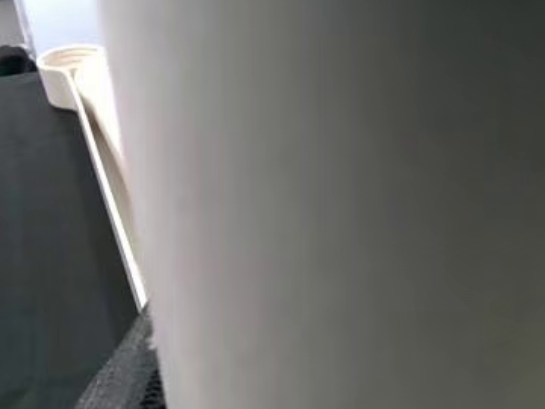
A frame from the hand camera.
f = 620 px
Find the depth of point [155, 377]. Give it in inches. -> 2.7 in
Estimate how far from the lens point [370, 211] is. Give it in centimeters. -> 4.7 cm
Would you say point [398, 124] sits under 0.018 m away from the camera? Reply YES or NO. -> NO
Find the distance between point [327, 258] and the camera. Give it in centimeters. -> 4.9 cm
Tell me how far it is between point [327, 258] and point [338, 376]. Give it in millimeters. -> 11 mm
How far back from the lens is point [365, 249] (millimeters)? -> 48 mm
